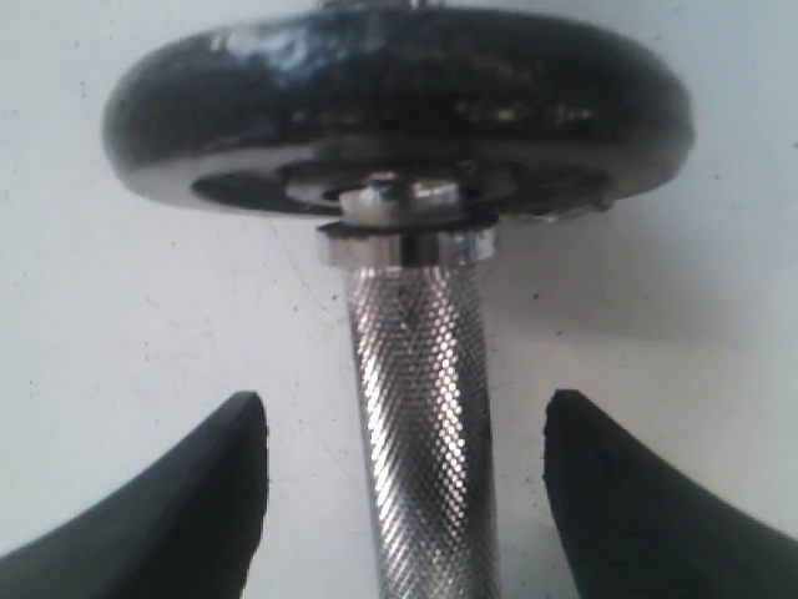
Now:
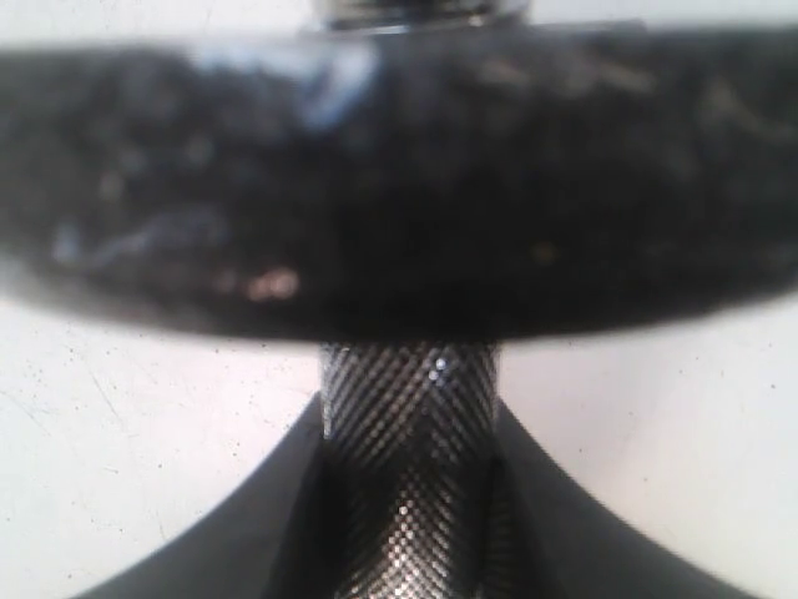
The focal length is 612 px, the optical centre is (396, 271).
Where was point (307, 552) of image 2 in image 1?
on the gripper
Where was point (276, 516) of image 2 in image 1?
on the gripper
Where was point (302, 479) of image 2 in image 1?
on the gripper
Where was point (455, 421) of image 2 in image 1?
moved
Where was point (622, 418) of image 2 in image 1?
out of view
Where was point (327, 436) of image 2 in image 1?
on the gripper
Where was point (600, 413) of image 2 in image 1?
out of view
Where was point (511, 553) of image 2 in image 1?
on the gripper
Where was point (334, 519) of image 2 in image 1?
on the gripper
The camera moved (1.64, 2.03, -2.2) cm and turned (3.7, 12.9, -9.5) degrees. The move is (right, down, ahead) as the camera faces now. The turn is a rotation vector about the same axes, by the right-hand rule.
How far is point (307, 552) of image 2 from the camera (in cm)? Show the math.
Match in image 1: it moves with the camera, so can't triangulate
Depth by eye ≈ 7.3 cm
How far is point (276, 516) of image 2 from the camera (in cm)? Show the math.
Match in image 1: it moves with the camera, so can't triangulate
Depth by eye ≈ 7.5 cm
